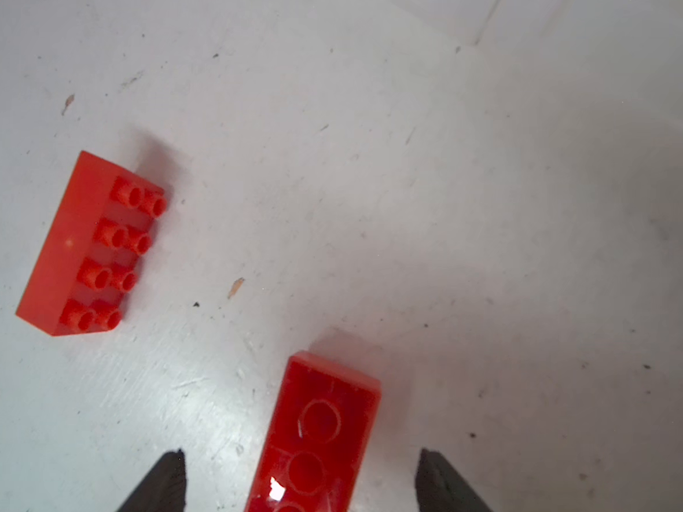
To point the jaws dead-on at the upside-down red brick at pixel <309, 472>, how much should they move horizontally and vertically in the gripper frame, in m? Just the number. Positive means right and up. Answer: 0.006, -0.030
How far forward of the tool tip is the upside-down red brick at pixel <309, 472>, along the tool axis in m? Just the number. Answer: 0.021
